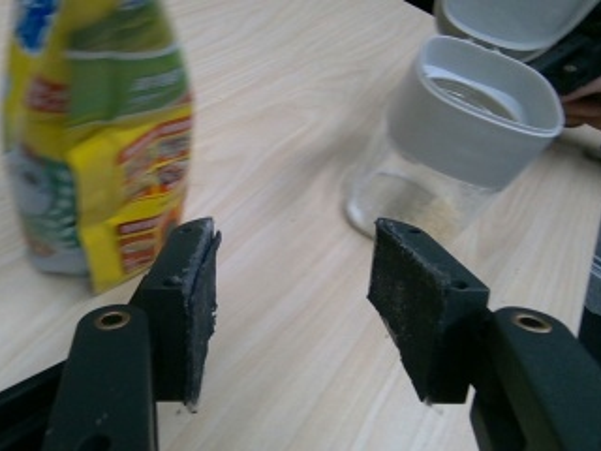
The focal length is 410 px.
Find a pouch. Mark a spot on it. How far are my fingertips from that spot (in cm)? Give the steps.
Where the fingertips would meet: at (294, 252), depth: about 11.4 cm
Pouch: at (94, 141), depth: about 13.5 cm
Forward = object depth - fingertip depth = 13.5 - 11.4 = 2.1 cm
Right of the fingertips: about -6.4 cm
Down from the fingertips: about -3.5 cm
Straight-line distance = sqrt(forward^2 + right^2 + down^2) = sqrt(2.1^2 + (-6.4)^2 + (-3.5)^2) = 7.6 cm
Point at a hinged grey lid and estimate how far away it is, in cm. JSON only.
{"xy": [464, 123], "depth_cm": 18.4}
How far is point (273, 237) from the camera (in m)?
0.24
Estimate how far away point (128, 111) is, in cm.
13.4
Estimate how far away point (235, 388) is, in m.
0.19
